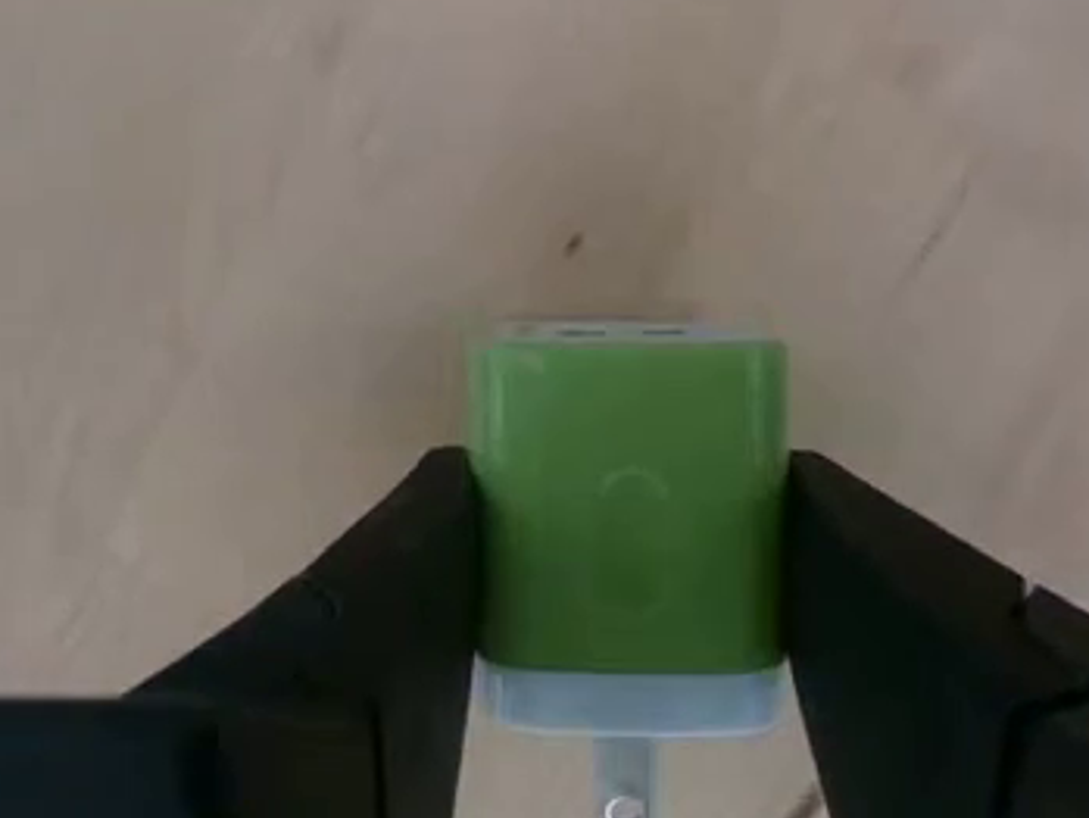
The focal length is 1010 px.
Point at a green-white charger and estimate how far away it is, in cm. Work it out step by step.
Location: (628, 410)
Edge pixels: (488, 583), (778, 583)
Size in the image = 778 - 488 = 290 px
Actual size: about 2.7 cm
Distance = focal length * actual size / size in the image = 1010 * 2.7 / 290 = 9.4 cm
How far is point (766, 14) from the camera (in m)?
0.121
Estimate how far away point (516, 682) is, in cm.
9.5
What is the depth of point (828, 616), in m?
0.083
